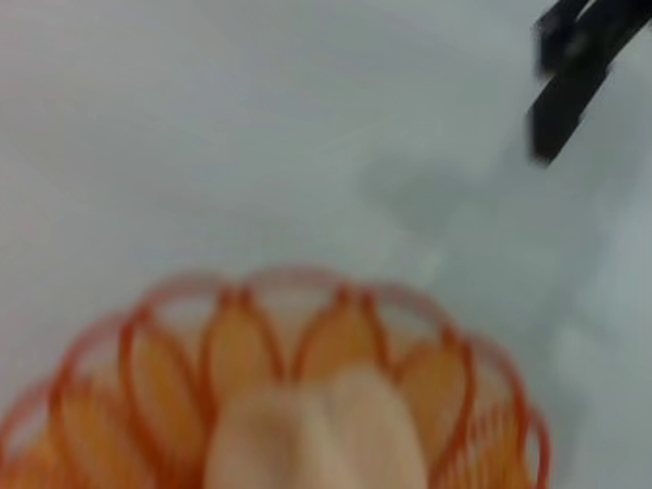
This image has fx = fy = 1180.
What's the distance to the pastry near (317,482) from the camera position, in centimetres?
27.8 cm

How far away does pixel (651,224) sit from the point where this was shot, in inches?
19.5 in

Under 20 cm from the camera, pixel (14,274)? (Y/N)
N

